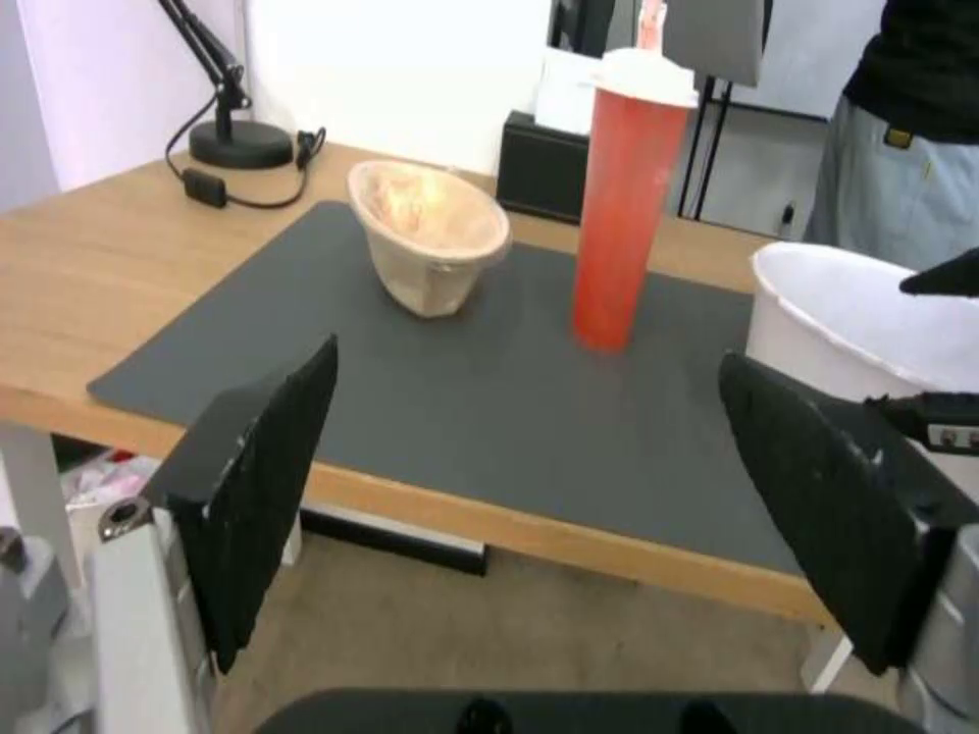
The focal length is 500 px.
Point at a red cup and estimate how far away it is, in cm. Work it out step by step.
Location: (637, 134)
Edges: (582, 215), (655, 230)
Span in pixels = √((655 - 582)² + (230 - 215)²) = 75 px
True span ≈ 6.2 cm
Distance = focal length × true span / span in pixels = 500 × 6.2 / 75 = 41.3 cm
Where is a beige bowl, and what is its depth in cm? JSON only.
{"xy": [436, 230], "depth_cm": 54.7}
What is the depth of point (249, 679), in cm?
103.2
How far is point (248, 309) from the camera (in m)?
0.420
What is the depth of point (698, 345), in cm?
49.8
